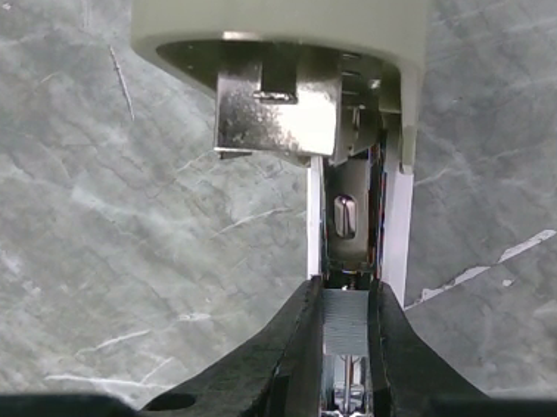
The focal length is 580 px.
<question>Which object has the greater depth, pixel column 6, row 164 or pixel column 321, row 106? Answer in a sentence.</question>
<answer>I'd go with pixel column 6, row 164.</answer>
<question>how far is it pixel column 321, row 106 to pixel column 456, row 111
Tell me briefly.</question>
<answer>About 0.107 m apart.</answer>
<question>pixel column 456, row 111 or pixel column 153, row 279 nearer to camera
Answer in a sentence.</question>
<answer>I'd say pixel column 456, row 111.</answer>
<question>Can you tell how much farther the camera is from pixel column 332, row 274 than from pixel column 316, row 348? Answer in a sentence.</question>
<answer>Depth difference is 0.032 m.</answer>
